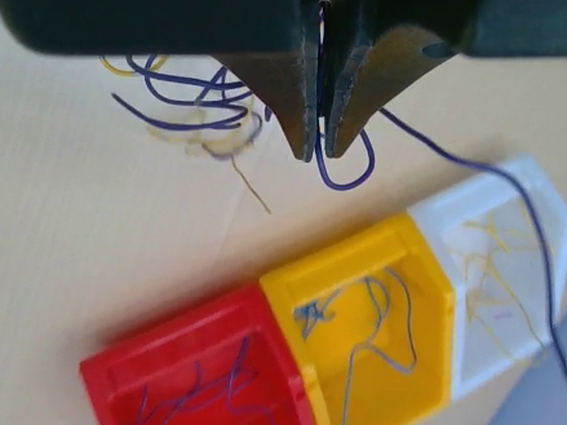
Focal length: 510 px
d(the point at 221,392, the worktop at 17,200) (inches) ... 8.8
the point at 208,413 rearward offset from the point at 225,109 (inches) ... 4.7
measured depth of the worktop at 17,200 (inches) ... 10.7
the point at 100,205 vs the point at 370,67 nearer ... point at 370,67
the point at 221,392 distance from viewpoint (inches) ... 16.1
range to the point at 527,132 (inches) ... 16.9
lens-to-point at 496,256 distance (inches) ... 17.6
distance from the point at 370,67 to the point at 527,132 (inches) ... 15.8
